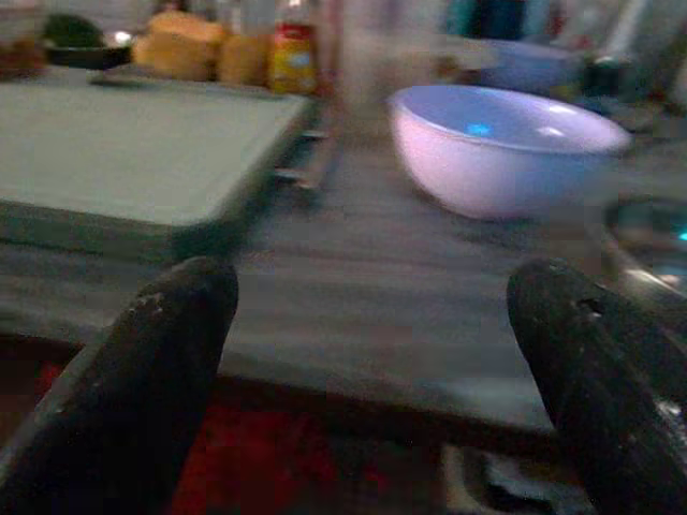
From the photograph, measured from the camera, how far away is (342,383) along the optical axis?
0.171m

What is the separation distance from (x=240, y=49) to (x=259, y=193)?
0.933ft

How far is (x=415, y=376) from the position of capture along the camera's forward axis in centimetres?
17.2

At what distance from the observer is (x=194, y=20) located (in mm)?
505

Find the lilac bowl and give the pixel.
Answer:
(505, 144)

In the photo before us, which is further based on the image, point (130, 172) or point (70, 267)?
point (130, 172)

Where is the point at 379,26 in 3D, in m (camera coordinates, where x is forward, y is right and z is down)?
(0.374, 0.027, -0.198)

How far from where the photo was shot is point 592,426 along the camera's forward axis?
6.7cm

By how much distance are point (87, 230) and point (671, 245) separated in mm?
322

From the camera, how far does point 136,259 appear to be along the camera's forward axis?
20.8 centimetres

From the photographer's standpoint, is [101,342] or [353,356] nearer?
[101,342]

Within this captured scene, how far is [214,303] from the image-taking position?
8.4cm

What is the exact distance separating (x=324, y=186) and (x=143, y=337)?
249mm

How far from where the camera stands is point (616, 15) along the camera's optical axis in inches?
23.62

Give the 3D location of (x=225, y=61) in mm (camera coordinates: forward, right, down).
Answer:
(460, -129, -206)

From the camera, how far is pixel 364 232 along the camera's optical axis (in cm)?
25.9

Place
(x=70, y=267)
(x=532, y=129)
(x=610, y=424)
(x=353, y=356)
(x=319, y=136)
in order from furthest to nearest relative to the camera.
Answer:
1. (x=319, y=136)
2. (x=532, y=129)
3. (x=70, y=267)
4. (x=353, y=356)
5. (x=610, y=424)

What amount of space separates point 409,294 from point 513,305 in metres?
0.115
